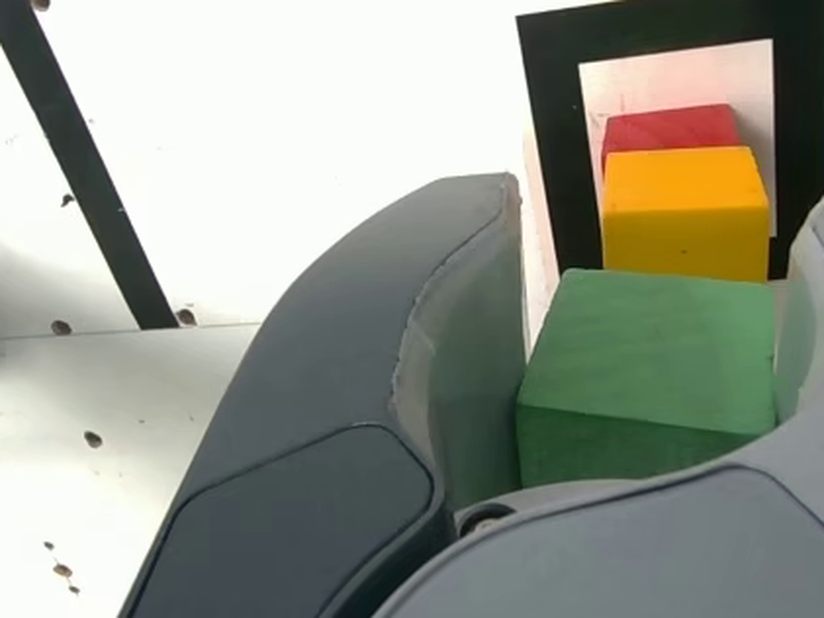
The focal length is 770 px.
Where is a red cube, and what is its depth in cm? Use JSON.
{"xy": [689, 128], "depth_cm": 24.1}
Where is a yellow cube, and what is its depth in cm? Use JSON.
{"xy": [686, 210], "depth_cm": 18.8}
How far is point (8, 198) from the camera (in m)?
0.31
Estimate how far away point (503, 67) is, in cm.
25.6
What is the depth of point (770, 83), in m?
0.25
